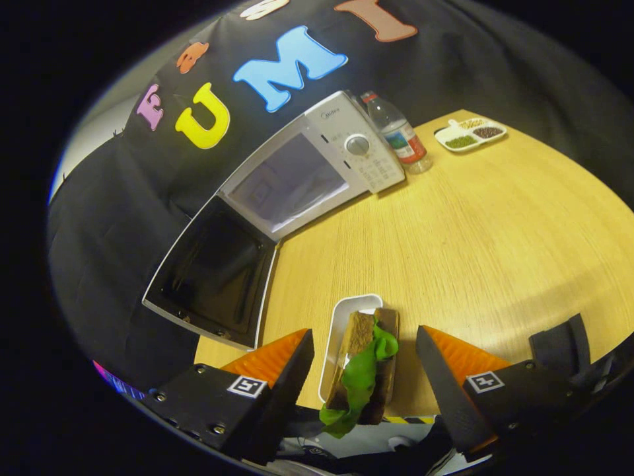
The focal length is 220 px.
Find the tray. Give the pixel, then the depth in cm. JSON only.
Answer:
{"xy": [342, 316], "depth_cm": 26.4}

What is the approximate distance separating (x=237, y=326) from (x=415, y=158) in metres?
0.513

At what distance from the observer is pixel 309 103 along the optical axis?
600 mm

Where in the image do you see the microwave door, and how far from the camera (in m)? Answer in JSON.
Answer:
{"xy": [213, 274], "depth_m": 0.397}

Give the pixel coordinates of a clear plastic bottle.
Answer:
[400, 133]

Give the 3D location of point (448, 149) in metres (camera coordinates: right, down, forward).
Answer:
(0.276, -0.234, 0.377)

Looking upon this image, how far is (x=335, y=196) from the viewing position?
1.586 feet

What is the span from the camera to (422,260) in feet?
0.854

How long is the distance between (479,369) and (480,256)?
0.189 metres

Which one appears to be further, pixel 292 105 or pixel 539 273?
pixel 292 105

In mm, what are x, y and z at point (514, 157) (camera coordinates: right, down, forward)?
(329, -172, 231)

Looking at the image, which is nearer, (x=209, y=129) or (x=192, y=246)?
(x=192, y=246)

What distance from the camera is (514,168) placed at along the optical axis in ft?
0.729

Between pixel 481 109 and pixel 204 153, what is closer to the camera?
pixel 481 109

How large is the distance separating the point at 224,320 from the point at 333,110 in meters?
0.464

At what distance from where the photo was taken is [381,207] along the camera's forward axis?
1.310 feet

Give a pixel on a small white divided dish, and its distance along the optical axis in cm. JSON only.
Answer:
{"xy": [470, 135], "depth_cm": 33.6}

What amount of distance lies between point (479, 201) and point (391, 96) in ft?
1.690

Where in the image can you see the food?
[364,363]

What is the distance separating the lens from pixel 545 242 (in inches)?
5.52

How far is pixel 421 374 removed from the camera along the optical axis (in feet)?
0.538

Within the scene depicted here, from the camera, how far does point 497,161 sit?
257 mm
